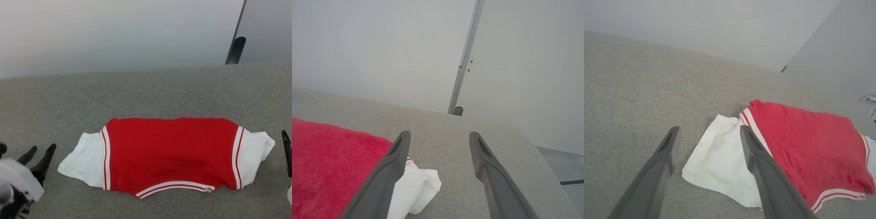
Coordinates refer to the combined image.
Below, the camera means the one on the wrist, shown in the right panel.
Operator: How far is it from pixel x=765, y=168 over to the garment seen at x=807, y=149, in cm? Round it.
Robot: 23 centimeters
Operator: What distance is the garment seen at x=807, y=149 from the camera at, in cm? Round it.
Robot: 27 centimeters
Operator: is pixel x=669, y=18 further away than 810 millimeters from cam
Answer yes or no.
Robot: no
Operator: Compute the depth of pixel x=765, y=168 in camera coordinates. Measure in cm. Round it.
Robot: 7 centimeters
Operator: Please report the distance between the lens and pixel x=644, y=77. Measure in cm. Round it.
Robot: 24 centimeters
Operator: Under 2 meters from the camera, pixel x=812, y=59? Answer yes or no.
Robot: yes
